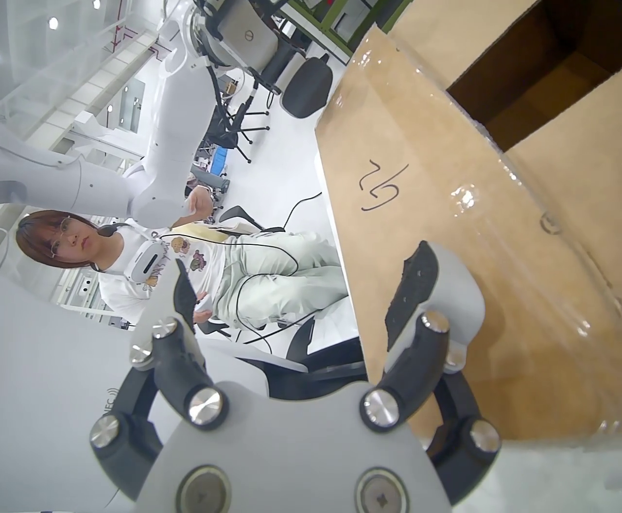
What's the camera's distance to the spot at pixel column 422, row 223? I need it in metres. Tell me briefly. The spot at pixel column 422, row 223 is at a depth of 0.12 metres.
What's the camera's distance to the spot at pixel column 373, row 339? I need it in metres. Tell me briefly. The spot at pixel column 373, row 339 is at a depth of 0.14 metres.
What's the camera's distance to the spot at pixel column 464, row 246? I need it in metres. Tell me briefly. The spot at pixel column 464, row 246 is at a depth of 0.10 metres.
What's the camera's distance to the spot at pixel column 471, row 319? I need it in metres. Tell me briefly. The spot at pixel column 471, row 319 is at a depth of 0.08 metres.
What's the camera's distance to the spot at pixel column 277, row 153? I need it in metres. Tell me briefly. The spot at pixel column 277, row 153 is at a depth of 2.66 metres.
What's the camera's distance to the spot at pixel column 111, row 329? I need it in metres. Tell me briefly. The spot at pixel column 111, row 329 is at a depth of 0.30 metres.
